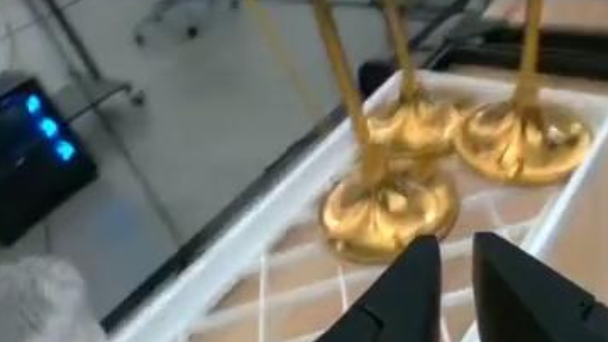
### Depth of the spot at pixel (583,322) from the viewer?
~0.06 m.

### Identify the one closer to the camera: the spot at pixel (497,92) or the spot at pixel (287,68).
The spot at pixel (497,92).

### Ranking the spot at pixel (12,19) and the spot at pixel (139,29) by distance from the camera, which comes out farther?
The spot at pixel (139,29).

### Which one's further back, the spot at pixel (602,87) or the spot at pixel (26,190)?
The spot at pixel (26,190).

